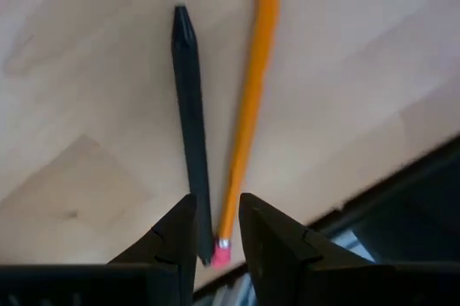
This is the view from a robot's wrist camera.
The separation between the fingertips and the orange pencil located at (248, 113) measures 4.8 cm.
Lining up the fingers on the black pen located at (191, 130) means moving them 1.0 cm left and 2.3 cm up.
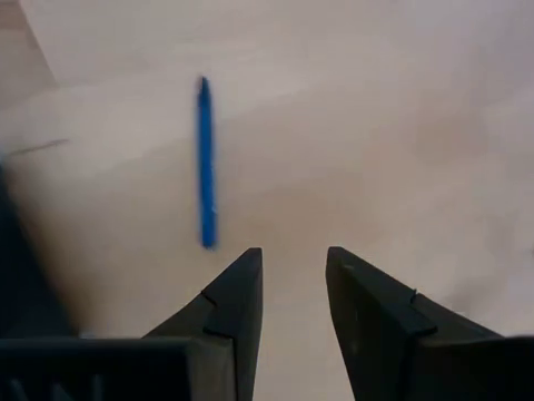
The separation between the fingertips and the short blue pen measures 10.4 cm.
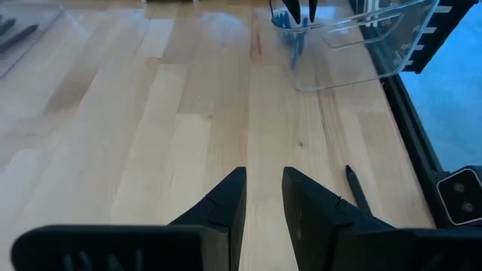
The separation between the fingertips and the black pen located at (356, 187) measures 19.0 cm.
